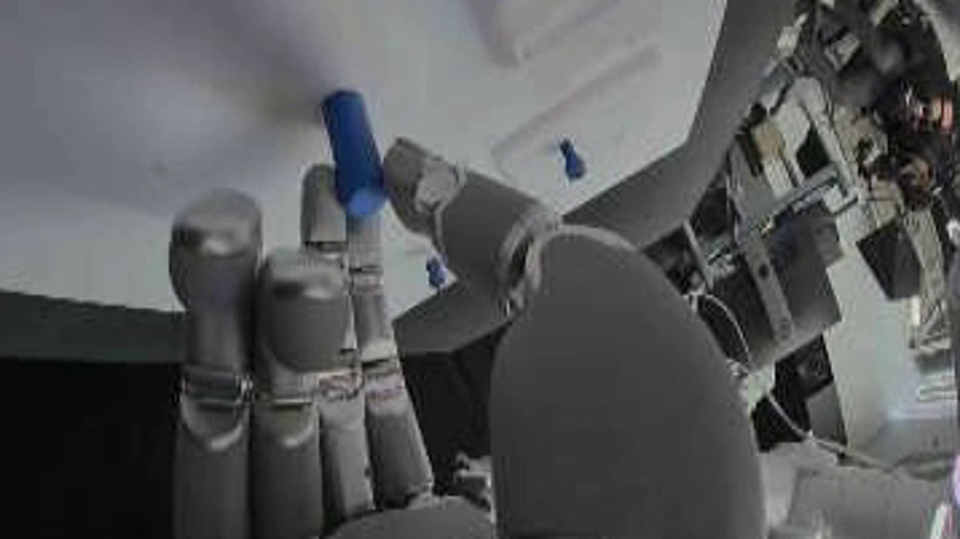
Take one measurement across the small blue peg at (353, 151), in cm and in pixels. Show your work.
Actual span ≈ 4.1 cm
Edge pixels: (344, 93), (365, 217)
Apparent span = √((365 − 344)² + (217 − 93)²) = 126 px
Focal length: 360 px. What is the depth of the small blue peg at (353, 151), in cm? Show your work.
Distance = focal length × actual span ÷ apparent span = 360 × 4.1 ÷ 126 = 11.7 cm
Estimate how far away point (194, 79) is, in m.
0.10
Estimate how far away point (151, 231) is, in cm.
14.8
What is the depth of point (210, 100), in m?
0.11
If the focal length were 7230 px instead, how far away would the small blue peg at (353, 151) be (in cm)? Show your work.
Distance = focal length × actual span ÷ apparent span = 7230 × 4.1 ÷ 126 = 235.3 cm
